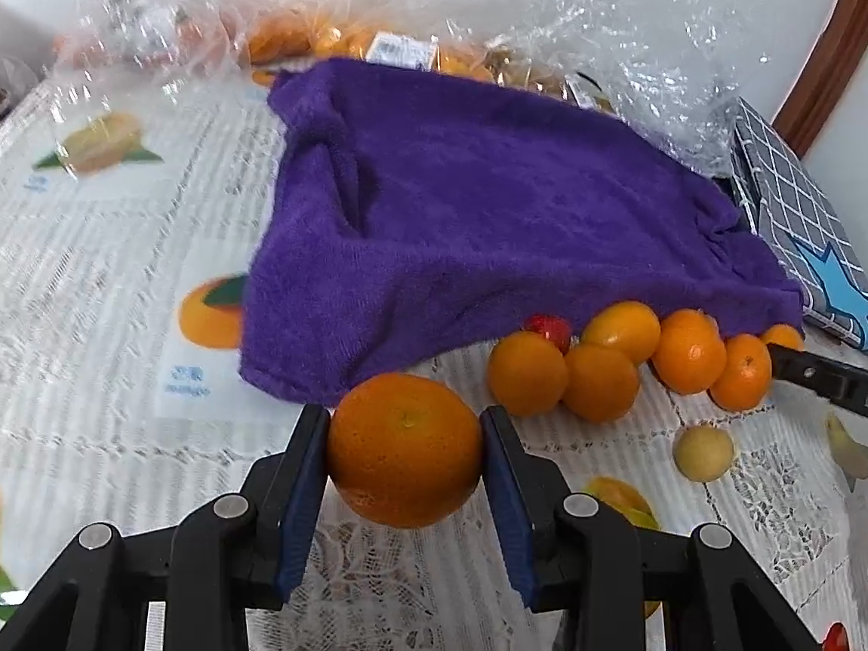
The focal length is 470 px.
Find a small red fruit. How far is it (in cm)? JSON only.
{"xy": [547, 325], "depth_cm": 19.1}
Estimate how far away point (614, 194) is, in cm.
31.9
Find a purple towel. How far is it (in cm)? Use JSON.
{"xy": [438, 210], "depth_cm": 25.2}
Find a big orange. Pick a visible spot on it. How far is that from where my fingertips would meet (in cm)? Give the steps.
Where the fingertips would meet: at (403, 419), depth ≈ 13.1 cm
Big orange: at (404, 442), depth ≈ 10.3 cm
Ahead = object depth − fingertip depth = 10.3 − 13.1 = -2.8 cm
Right of the fingertips ≈ 0.0 cm
Down from the fingertips ≈ -0.2 cm
Total distance = √(ahead² + right² + down²) = √((-2.8)² + 0.0² + (-0.2)²) = 2.8 cm
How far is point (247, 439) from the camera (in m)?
0.15
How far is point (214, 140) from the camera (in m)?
0.26
